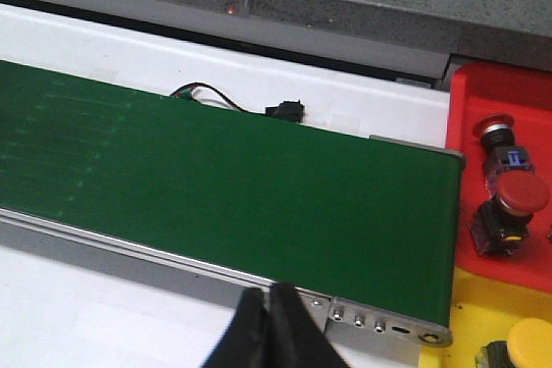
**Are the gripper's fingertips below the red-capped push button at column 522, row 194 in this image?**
yes

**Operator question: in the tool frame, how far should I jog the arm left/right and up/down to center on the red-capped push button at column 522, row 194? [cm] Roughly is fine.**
right: 19 and down: 7

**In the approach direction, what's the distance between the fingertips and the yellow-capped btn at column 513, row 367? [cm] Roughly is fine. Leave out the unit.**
17

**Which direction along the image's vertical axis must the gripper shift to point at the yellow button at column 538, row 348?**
down

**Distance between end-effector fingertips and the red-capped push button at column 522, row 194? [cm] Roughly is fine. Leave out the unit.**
32

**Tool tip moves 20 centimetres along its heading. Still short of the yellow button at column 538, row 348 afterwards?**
no

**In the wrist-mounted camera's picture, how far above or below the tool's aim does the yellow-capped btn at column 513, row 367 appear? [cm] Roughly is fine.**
down: 15

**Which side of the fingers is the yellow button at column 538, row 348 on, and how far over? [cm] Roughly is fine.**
right: 16

